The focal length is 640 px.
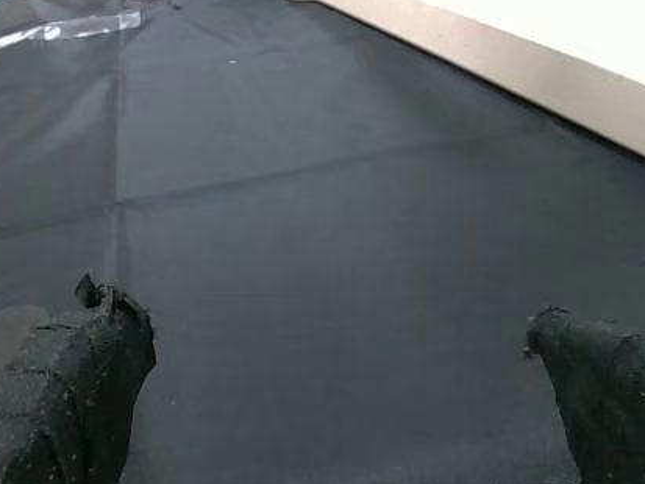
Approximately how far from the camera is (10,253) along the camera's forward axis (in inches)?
10.89

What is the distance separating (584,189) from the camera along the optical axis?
0.280m

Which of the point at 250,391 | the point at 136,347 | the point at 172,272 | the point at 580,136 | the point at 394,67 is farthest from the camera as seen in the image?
the point at 394,67

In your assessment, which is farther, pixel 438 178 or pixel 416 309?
pixel 438 178

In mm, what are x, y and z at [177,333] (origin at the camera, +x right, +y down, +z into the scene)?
(-52, 33, 227)

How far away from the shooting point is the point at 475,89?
1.251ft

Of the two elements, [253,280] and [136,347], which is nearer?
[136,347]

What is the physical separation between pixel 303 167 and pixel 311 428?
0.161 m

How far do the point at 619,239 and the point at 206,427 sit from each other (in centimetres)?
16.9

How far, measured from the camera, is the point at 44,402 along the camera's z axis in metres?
0.069

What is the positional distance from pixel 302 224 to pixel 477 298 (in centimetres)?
8.6

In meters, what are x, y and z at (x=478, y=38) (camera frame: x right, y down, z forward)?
(0.095, -0.124, 0.391)

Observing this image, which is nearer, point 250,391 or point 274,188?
point 250,391

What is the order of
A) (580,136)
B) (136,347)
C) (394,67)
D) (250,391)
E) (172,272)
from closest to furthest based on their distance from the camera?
(136,347) → (250,391) → (172,272) → (580,136) → (394,67)

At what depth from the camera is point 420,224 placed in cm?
27.0

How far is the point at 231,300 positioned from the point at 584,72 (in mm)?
212

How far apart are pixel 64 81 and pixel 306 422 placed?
1.183ft

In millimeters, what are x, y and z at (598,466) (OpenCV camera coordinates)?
(37, 30, 87)

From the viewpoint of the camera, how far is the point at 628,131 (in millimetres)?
303

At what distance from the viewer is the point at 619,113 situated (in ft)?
1.004

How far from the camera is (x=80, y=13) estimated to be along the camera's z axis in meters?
0.615

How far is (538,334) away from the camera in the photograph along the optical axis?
10.7cm

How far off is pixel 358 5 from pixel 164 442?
40.8 centimetres
